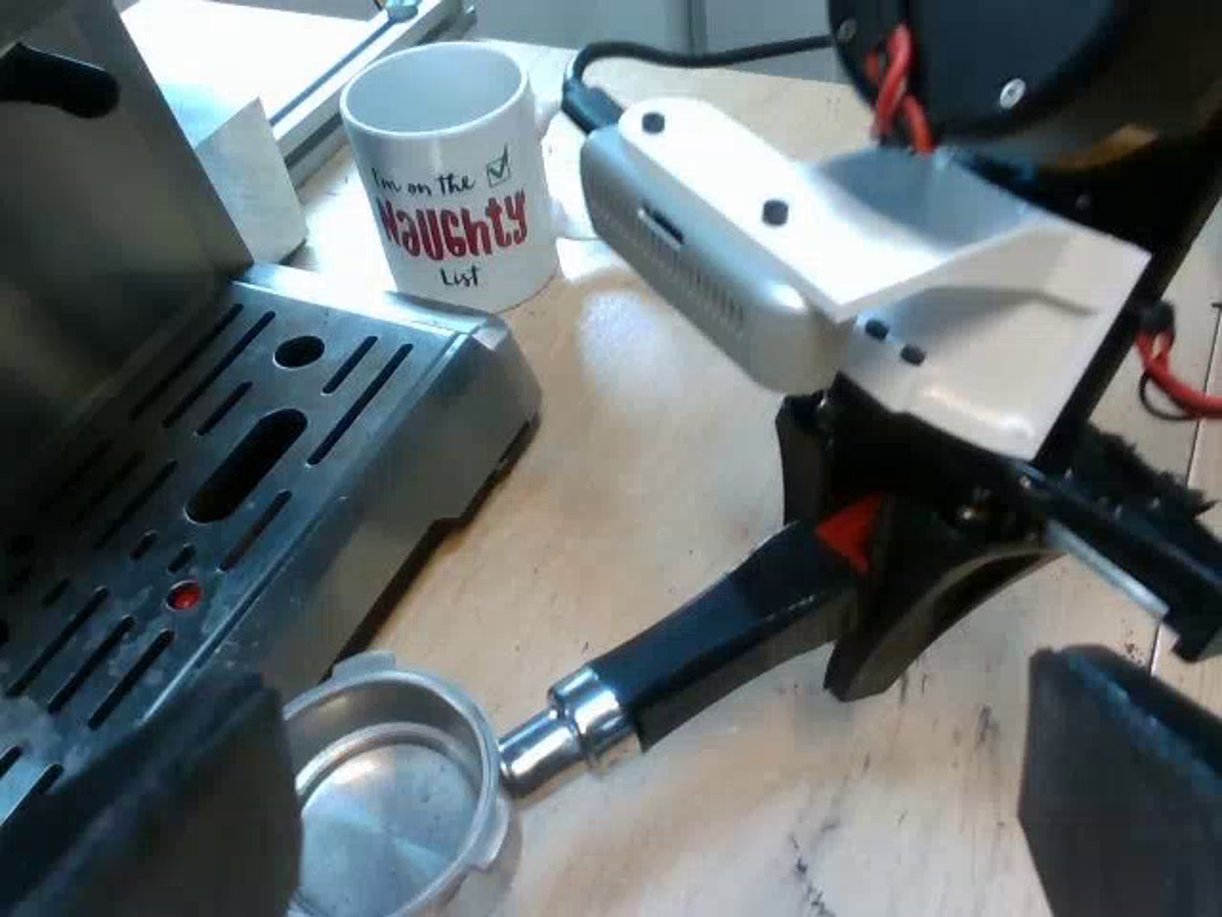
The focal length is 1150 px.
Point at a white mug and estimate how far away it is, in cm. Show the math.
Location: (461, 172)
Edge pixels: (361, 176), (545, 176)
Span in the image = 545 - 361 = 184 px
Actual span ≈ 7.9 cm
Depth = focal length · actual span / span in the image = 1150 · 7.9 / 184 = 49.4 cm
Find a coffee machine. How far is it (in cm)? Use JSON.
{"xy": [115, 230], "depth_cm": 42.6}
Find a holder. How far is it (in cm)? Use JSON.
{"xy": [392, 793], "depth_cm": 27.3}
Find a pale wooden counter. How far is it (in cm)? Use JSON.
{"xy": [688, 478], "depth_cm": 45.6}
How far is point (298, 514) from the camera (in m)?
0.383
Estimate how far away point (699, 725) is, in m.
0.379
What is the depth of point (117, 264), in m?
0.430
